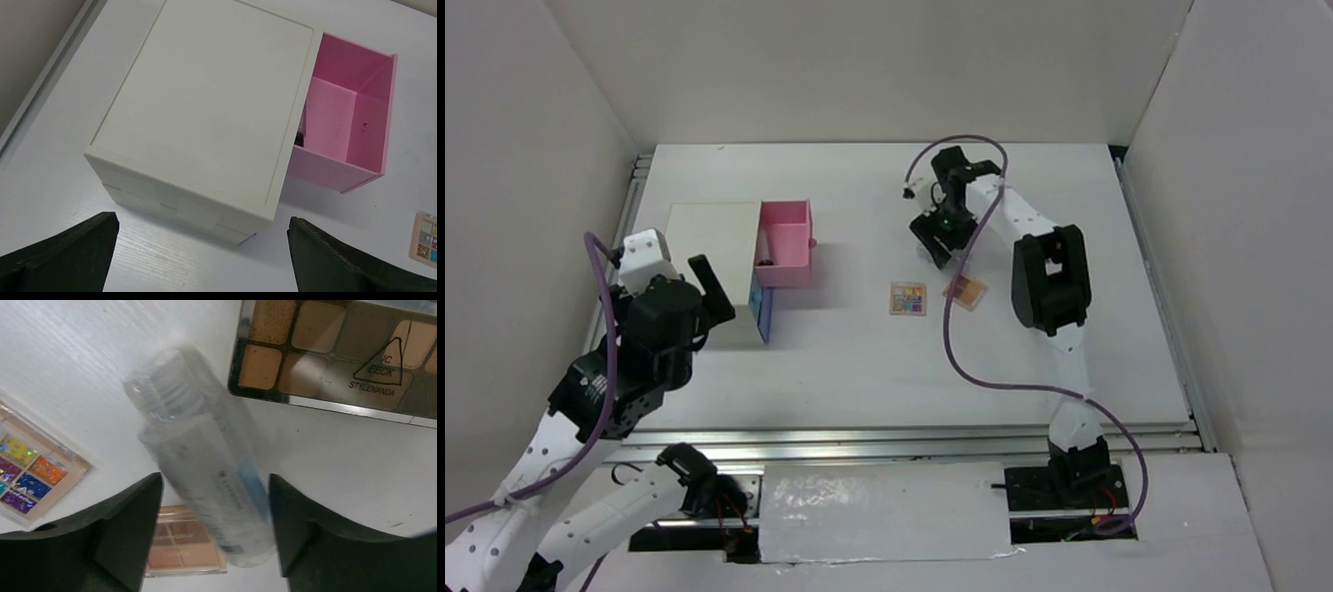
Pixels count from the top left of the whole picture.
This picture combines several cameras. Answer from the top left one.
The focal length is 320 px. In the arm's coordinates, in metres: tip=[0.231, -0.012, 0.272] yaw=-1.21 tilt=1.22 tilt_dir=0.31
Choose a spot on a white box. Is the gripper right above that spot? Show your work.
White box: at (205, 111)
Spot straight below the gripper: (179, 270)
Offset right in the image ≈ 0.013 m
Offset up in the image ≈ 0.125 m
Image right, in the arm's axes = (cos(yaw), sin(yaw)) = (cos(-1.21), sin(-1.21)) = (0.353, -0.936)
Image up, in the arm's axes = (-sin(yaw), cos(yaw)) = (0.936, 0.353)
Move = offset right × image right + offset up × image up = 0.013 × (0.353, -0.936) + 0.125 × (0.936, 0.353) = (0.122, 0.032) m
Target = tip + move = (0.231, -0.012) + (0.122, 0.032) = (0.353, 0.020) m
Distance to move = √(0.122² + 0.032²) = 0.126 m
Lined up (within 0.02 m)? 0.126 ≥ 0.02, so no
